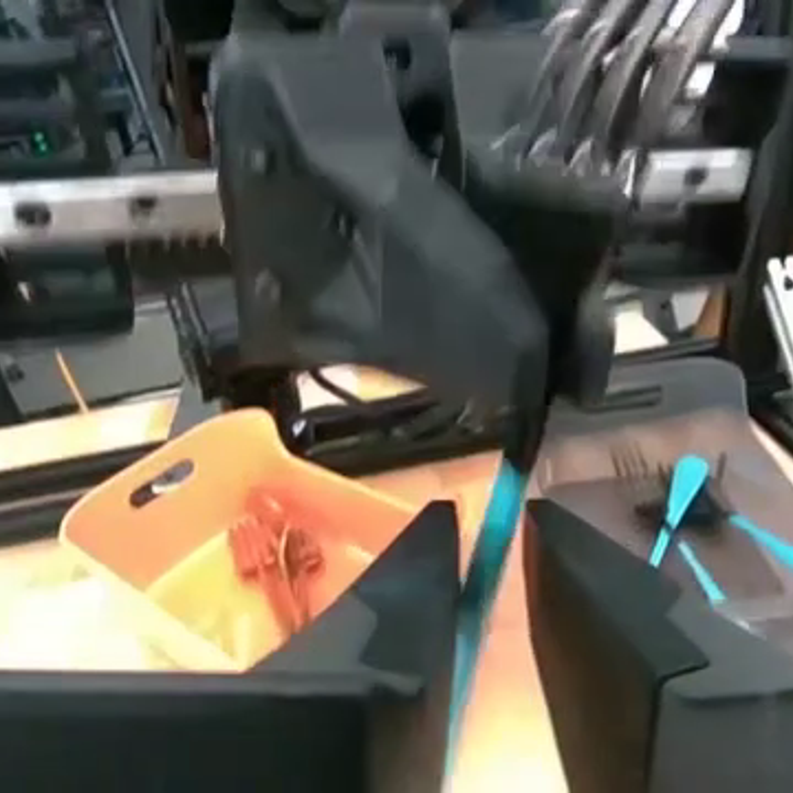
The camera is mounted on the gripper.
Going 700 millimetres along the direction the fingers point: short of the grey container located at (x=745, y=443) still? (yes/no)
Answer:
no
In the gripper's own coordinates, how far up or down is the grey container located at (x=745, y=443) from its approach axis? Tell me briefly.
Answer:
It's 114 millimetres down in the gripper's frame.
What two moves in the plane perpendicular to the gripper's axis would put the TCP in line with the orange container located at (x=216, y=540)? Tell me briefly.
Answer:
It's 141 millimetres to the left and 181 millimetres down.
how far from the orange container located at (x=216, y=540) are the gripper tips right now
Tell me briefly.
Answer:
About 378 millimetres.
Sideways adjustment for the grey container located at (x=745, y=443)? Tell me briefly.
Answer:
Best guess: 185 millimetres to the right.
